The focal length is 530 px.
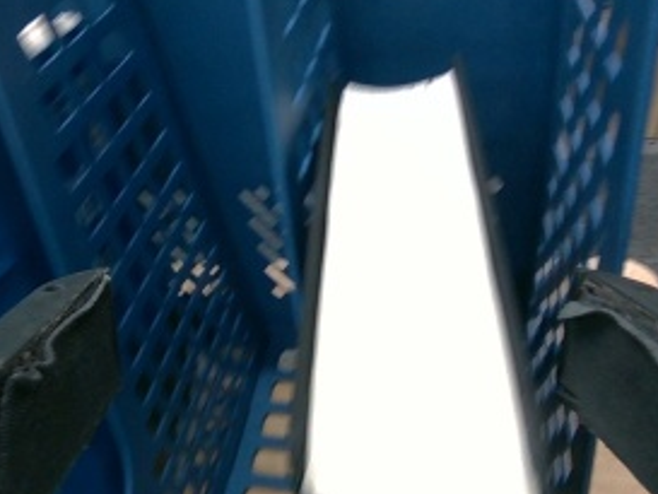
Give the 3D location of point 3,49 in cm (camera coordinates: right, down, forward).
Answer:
(-9.5, -5.8, 14.6)

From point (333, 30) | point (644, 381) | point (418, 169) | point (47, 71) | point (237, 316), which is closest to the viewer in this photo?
point (644, 381)

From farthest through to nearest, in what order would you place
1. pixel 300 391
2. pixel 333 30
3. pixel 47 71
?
1. pixel 333 30
2. pixel 47 71
3. pixel 300 391

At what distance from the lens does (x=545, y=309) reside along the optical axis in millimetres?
228

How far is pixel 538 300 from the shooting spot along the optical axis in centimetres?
24.8

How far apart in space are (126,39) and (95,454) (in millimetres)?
176

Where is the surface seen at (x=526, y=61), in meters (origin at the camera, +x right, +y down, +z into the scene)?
(0.075, -0.071, 0.205)

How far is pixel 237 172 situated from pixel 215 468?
162 mm

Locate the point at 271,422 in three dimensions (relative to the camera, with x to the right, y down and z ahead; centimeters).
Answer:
(-3.7, 11.1, 32.5)

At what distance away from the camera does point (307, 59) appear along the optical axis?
0.16m

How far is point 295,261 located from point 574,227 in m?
0.10

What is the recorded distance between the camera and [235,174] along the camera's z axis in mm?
266

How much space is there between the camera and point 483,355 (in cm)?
9.4

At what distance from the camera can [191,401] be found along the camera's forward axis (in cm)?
25.7

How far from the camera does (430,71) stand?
0.700ft

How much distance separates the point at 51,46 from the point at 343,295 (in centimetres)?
13.3

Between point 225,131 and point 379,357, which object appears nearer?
point 379,357

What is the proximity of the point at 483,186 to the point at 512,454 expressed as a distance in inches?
2.62

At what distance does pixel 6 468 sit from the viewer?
60 mm

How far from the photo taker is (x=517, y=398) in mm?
88

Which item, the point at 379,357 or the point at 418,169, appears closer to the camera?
the point at 379,357
